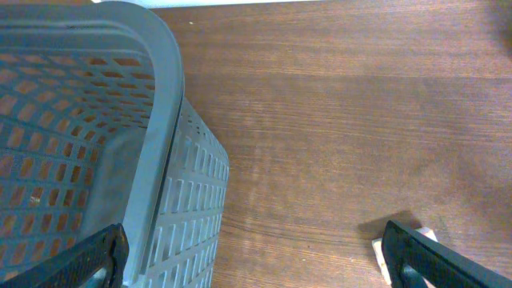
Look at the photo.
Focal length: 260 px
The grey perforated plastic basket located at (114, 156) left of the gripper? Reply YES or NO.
YES.
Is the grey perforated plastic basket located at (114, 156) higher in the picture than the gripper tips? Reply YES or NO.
YES.
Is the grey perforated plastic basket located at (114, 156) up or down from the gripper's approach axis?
It's down in the gripper's frame.
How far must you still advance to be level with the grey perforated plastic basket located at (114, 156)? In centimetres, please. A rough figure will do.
Estimated 33 cm.
